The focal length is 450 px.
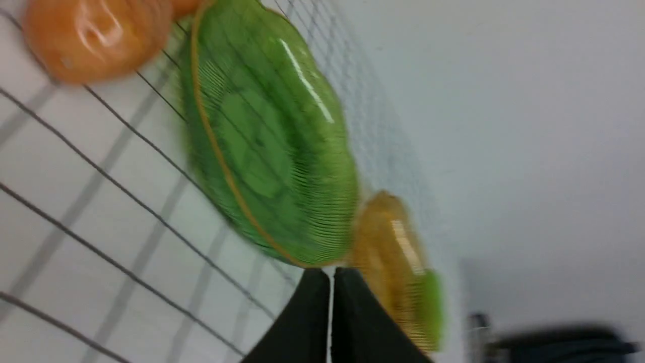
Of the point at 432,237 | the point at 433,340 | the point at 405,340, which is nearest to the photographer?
the point at 405,340

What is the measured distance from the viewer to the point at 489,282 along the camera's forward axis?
1190mm

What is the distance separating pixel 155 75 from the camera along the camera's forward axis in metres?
0.300

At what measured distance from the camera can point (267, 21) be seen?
1.378ft

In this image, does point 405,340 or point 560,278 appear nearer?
point 405,340

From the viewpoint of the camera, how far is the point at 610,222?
0.970 m

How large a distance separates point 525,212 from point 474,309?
1.198 ft

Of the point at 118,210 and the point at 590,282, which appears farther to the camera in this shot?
the point at 590,282

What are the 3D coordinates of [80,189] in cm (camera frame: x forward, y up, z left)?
(22.5, -0.1, 12.0)

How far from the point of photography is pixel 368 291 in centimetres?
9.8

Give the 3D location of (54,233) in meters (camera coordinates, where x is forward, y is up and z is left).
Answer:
(0.209, -0.021, 0.123)

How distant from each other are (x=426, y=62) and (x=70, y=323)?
2.380 ft

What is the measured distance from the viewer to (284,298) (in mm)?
387

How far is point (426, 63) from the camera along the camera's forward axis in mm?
808

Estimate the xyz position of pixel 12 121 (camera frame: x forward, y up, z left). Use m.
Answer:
(0.202, 0.029, 0.138)

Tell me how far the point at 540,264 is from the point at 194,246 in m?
1.030

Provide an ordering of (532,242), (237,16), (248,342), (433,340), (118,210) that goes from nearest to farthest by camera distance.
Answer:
(118,210)
(248,342)
(237,16)
(433,340)
(532,242)

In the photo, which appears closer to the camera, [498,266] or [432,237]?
[432,237]

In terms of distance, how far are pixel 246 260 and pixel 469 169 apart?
0.715 meters

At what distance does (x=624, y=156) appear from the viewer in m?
0.860

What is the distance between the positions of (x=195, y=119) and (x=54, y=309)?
0.126 m

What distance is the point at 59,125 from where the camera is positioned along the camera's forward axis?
0.223 meters

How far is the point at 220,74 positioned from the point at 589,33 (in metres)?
0.640
